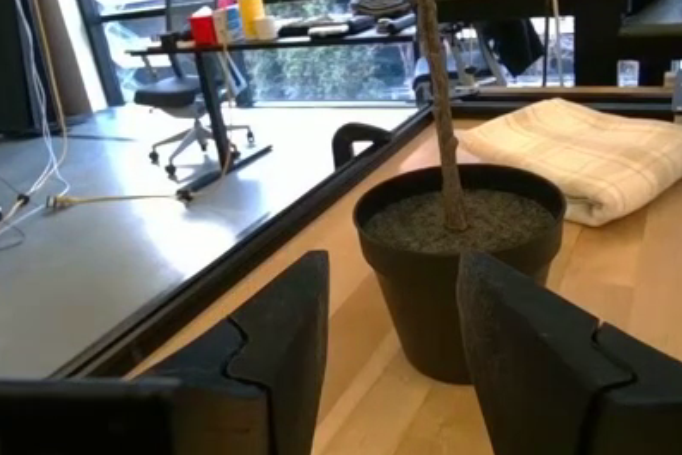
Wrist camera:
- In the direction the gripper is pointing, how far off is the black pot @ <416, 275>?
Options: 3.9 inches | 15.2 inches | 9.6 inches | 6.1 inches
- 6.1 inches
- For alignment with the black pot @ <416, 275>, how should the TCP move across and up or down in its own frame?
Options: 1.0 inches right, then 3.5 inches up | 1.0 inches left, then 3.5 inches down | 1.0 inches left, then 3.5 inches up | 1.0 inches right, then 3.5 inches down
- 1.0 inches right, then 3.5 inches down
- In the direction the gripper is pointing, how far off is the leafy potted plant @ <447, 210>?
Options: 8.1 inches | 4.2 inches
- 8.1 inches
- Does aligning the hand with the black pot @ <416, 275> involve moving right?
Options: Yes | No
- Yes
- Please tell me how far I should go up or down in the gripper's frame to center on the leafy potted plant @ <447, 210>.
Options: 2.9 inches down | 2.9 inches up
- 2.9 inches down
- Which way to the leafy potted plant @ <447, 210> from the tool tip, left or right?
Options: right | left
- right
